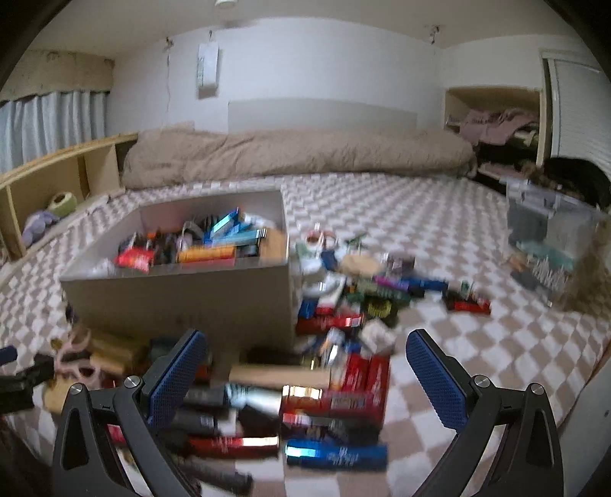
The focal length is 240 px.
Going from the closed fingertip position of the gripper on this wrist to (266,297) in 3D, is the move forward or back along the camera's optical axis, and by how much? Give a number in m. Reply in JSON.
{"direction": "forward", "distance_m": 0.084}

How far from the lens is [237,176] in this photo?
0.980m

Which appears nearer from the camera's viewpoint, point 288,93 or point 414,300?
point 414,300

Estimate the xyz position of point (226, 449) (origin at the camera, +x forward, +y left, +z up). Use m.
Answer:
(0.139, 0.066, -0.152)

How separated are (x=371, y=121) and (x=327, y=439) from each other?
149.7cm

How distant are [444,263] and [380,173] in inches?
30.28

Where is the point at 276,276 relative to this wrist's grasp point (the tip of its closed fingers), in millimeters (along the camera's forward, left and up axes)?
(74, 28, 24)

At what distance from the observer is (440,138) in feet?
3.422

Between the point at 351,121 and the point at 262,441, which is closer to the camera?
the point at 262,441

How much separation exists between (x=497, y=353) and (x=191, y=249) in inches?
15.98

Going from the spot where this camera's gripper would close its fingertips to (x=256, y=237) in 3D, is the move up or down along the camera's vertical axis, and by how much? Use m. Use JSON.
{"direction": "up", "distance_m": 0.073}

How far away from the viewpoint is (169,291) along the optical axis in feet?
0.641

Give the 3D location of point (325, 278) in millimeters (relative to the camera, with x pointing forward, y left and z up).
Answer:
(314, -23, -21)

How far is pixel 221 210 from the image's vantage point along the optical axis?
0.417m

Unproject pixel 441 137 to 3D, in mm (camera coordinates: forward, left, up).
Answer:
(1044, -757, 711)

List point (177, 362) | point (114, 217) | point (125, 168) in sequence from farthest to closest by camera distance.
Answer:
1. point (125, 168)
2. point (114, 217)
3. point (177, 362)

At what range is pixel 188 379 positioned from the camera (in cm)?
8.2

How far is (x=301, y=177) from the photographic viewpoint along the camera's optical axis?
0.974 meters

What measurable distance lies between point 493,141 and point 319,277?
4.203 feet

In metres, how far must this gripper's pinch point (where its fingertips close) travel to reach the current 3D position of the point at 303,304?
0.177

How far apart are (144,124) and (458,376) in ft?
5.482

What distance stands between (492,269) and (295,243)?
41.5 cm

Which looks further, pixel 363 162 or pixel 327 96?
pixel 327 96

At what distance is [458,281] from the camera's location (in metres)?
0.346

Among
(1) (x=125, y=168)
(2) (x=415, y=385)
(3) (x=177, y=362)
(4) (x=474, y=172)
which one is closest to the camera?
(3) (x=177, y=362)

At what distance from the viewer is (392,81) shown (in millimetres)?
1070

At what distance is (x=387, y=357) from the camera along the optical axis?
0.228 m
